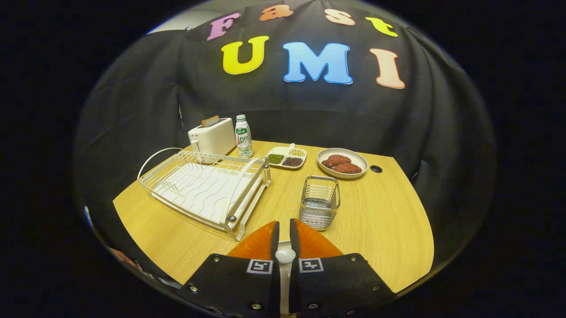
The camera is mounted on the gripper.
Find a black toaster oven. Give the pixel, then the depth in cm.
This image doesn't seem to have a black toaster oven in it.
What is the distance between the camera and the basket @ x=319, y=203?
Approx. 34.8 centimetres.
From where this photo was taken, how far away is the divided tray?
Approx. 58.7 centimetres.
